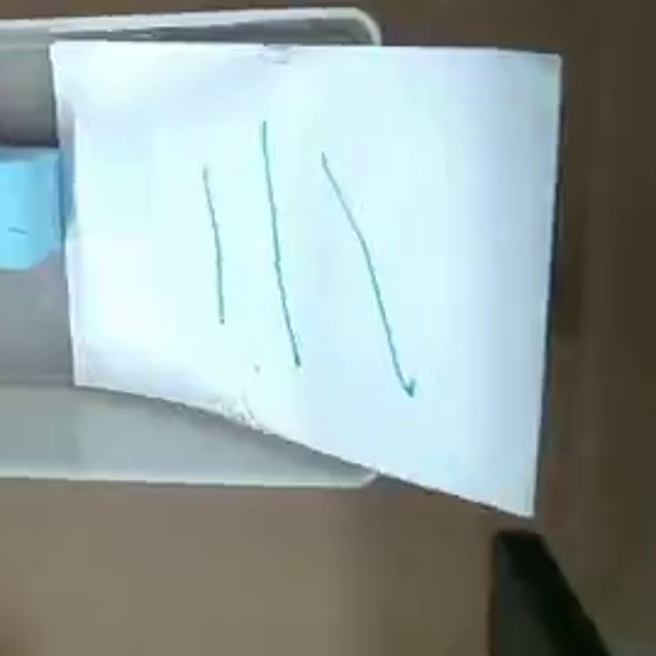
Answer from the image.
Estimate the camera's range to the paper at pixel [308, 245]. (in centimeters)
It's roughly 48.3 cm from the lens.
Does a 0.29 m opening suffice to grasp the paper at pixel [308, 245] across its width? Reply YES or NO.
YES
